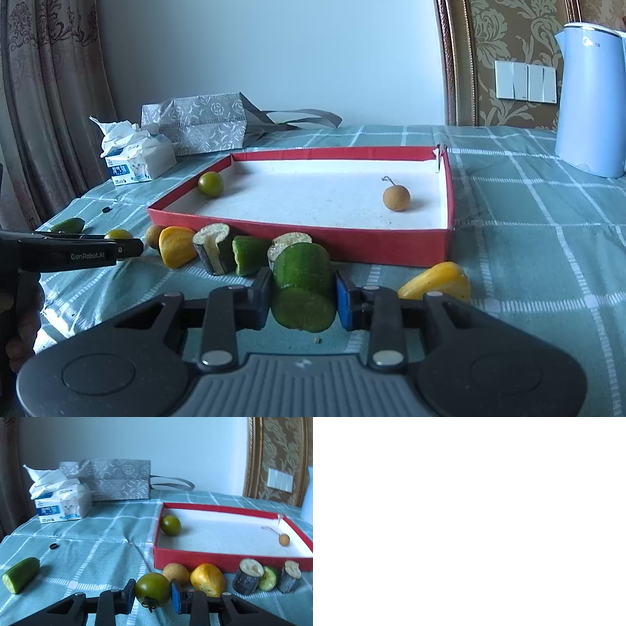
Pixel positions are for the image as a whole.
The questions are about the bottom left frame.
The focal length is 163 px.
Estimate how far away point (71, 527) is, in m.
0.320
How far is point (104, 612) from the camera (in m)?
0.073
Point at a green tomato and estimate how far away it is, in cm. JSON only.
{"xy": [153, 590], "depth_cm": 12.6}
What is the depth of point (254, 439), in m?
0.475
